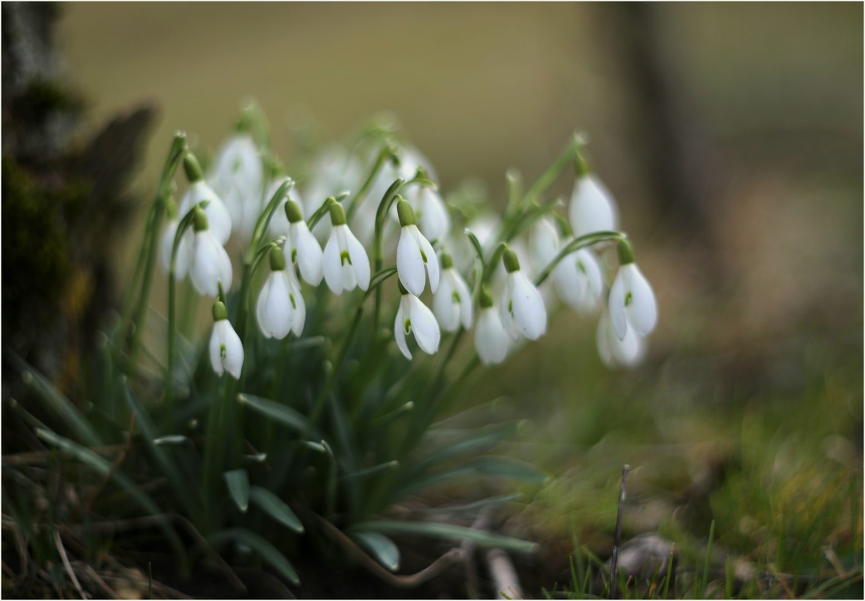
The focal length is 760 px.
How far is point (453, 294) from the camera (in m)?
0.19
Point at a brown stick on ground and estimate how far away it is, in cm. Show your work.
Location: (378, 567)
Edge pixels: (305, 512), (440, 572)
Apparent span = √((440 − 305)² + (572 − 512)²) = 148 px
Actual span ≈ 4.2 cm
Distance from the camera = focal length × actual span ÷ apparent span = 760 × 4.2 ÷ 148 = 21.6 cm
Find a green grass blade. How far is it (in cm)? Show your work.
Location: (445, 533)
Edge pixels: (353, 527), (536, 544)
Apparent span = √((536 − 353)² + (544 − 527)²) = 184 px
Actual span ≈ 5.0 cm
Distance from the camera = focal length × actual span ÷ apparent span = 760 × 5.0 ÷ 184 = 20.7 cm
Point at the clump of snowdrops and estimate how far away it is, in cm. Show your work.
Location: (338, 335)
Edge pixels: (62, 448), (615, 218)
Apparent span = √((615 − 62)² + (448 − 218)²) = 599 px
Actual span ≈ 16.6 cm
Distance from the camera = focal length × actual span ÷ apparent span = 760 × 16.6 ÷ 599 = 21.1 cm
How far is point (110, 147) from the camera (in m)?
0.26
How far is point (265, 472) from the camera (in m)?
0.21
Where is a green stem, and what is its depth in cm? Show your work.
Location: (576, 247)
Edge pixels: (534, 279), (621, 232)
Apparent span = √((621 − 534)² + (279 − 232)²) = 99 px
Actual span ≈ 2.5 cm
Distance from the camera = focal length × actual span ÷ apparent span = 760 × 2.5 ÷ 99 = 19.2 cm
